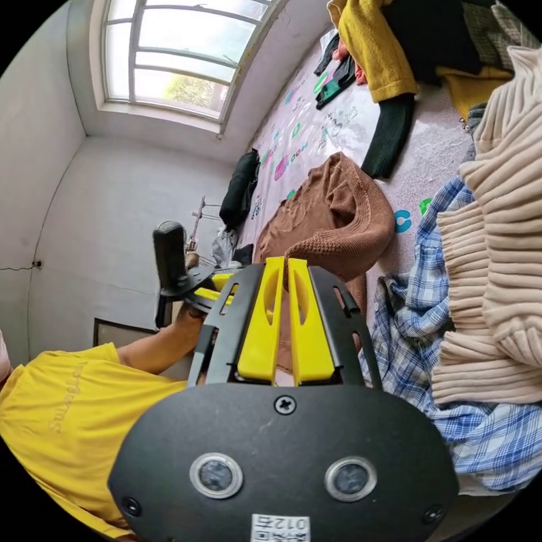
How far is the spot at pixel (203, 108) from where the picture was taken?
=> roughly 2.1 m
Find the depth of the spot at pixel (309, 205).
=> roughly 0.6 m
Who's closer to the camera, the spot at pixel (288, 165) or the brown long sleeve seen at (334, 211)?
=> the brown long sleeve seen at (334, 211)
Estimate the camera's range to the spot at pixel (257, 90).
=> roughly 1.7 m
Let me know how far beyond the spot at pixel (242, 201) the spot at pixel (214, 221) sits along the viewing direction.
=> roughly 1.2 m
